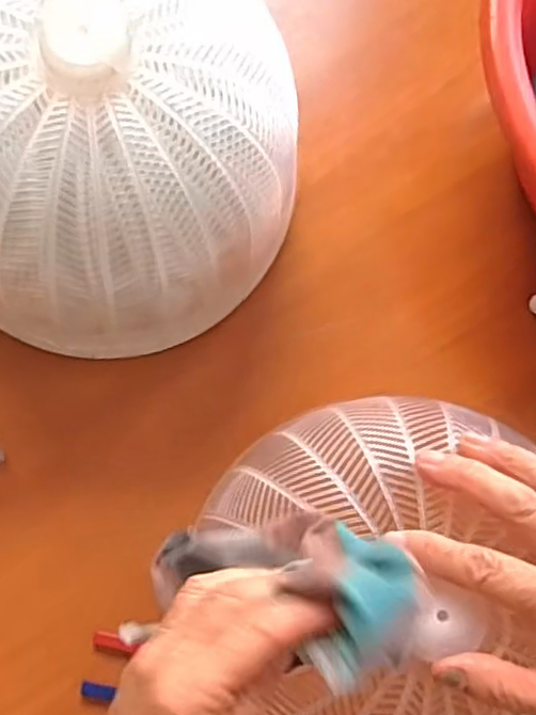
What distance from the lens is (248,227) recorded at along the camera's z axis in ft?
1.381

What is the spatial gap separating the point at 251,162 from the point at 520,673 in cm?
27.8

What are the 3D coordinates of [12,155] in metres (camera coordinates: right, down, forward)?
(-0.126, -0.099, 0.368)

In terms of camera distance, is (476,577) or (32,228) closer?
(476,577)

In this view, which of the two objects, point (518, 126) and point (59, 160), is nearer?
point (59, 160)

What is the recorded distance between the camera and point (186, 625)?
11.78 inches

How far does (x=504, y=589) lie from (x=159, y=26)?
1.036 ft

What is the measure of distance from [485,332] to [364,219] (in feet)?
0.363

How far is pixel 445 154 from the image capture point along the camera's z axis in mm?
531

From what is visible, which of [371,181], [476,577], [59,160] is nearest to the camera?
[476,577]

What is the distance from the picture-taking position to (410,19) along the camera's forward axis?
1.863 ft

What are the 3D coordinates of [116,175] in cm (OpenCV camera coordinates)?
(-7.4, -8.8, 36.9)

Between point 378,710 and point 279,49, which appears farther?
point 279,49

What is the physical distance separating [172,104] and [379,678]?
293 millimetres

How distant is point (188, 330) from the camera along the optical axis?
0.475 metres

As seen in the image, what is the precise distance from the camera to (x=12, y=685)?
427mm

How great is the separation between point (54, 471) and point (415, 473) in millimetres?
222

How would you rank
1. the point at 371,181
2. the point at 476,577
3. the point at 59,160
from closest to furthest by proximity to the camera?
the point at 476,577 → the point at 59,160 → the point at 371,181

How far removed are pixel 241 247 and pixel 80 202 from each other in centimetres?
9.5

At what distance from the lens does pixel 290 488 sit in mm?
379

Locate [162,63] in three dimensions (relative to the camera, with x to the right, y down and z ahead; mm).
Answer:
(-53, -146, 381)

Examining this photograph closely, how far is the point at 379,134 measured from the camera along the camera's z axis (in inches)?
21.30

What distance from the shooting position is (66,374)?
477 mm
